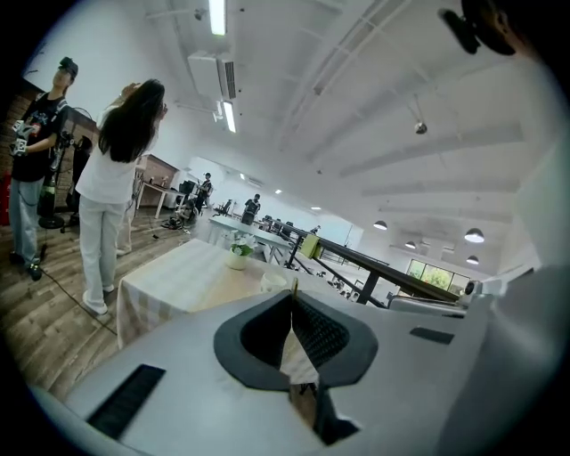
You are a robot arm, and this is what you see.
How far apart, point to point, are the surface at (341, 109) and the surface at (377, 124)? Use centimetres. Approximately 82.8 centimetres.
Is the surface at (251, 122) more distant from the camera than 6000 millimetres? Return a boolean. False
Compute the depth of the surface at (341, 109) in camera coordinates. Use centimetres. Approximately 210.3 centimetres.
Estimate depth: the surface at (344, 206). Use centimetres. Approximately 510.3 centimetres.
